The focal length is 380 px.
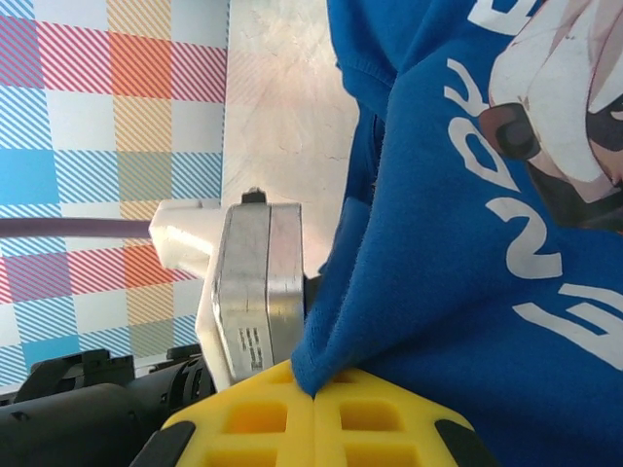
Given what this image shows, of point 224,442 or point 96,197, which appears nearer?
point 224,442

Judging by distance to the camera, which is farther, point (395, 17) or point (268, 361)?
point (395, 17)

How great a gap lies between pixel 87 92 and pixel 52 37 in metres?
0.078

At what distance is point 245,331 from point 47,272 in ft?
2.221

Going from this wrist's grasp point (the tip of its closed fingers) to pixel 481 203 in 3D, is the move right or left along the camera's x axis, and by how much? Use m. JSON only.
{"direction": "right", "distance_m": 0.056}

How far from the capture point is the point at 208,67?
0.629 metres

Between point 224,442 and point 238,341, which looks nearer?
point 224,442

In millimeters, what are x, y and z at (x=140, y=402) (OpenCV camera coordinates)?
(-71, 72, 162)

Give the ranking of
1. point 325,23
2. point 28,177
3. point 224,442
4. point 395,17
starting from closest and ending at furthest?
point 224,442 → point 395,17 → point 325,23 → point 28,177

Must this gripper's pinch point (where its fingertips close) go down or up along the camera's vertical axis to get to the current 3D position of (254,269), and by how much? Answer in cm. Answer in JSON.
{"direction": "up", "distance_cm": 2.5}

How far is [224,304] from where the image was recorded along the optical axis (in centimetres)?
10.6

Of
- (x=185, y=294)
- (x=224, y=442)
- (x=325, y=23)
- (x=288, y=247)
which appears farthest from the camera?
(x=185, y=294)

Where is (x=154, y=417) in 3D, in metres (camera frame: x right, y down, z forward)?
(-0.065, 0.077, 0.161)

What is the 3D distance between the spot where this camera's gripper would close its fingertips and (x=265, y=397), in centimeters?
2.4

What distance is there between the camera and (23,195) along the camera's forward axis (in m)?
0.580

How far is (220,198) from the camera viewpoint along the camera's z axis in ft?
2.396

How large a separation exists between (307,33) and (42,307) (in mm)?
635

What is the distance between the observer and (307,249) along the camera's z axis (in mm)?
390

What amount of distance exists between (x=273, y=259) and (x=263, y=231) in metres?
0.011

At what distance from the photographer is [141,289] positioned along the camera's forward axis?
0.729 meters

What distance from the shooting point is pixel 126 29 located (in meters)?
0.558

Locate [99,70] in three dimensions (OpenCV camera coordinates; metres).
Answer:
(-0.308, -0.245, 0.563)

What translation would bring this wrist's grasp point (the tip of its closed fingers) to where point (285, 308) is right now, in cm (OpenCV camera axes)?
(-0.7, -1.4, 1.4)

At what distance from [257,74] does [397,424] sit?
476 millimetres

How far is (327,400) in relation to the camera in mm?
70

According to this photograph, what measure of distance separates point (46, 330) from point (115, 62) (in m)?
0.477

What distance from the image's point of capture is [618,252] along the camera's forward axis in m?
0.120
